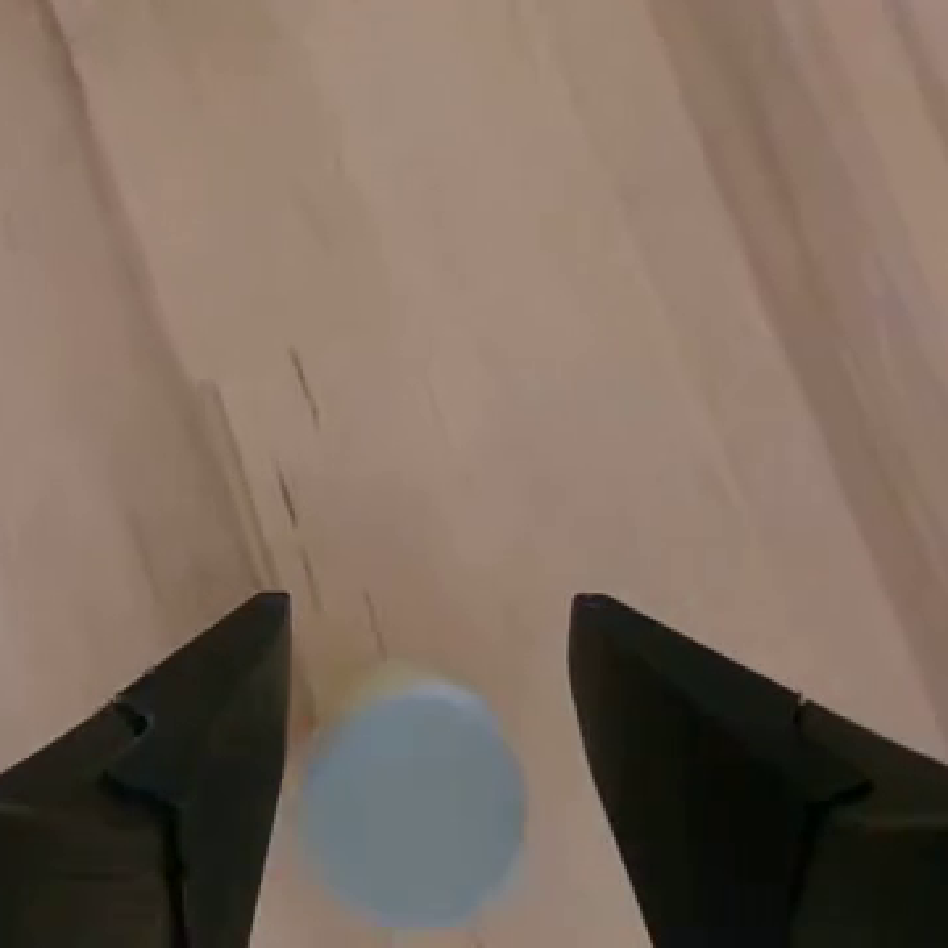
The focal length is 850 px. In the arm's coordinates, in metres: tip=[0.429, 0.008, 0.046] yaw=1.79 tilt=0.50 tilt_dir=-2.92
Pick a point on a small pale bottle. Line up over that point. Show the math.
Small pale bottle: at (414, 796)
Spot straight below the gripper: (414, 614)
Gap right in the image ~ -0.004 m
Gap up in the image ~ -0.020 m
Image right, in the arm's axes = (cos(yaw), sin(yaw)) = (cos(1.79), sin(1.79)) = (-0.217, 0.976)
Image up, in the arm's axes = (-sin(yaw), cos(yaw)) = (-0.976, -0.217)
Move = gap right * image right + gap up * image up = -0.004 * (-0.217, 0.976) + (-0.020) * (-0.976, -0.217) = (0.020, 0.000) m
Target = tip + move = (0.429, 0.008) + (0.020, 0.000) = (0.449, 0.008) m
Length of the move = sqrt(0.020**2 + 0.000**2) = 0.02000 m
Already lined up (within 0.02 m)? 0.02000 >= 0.02, so no
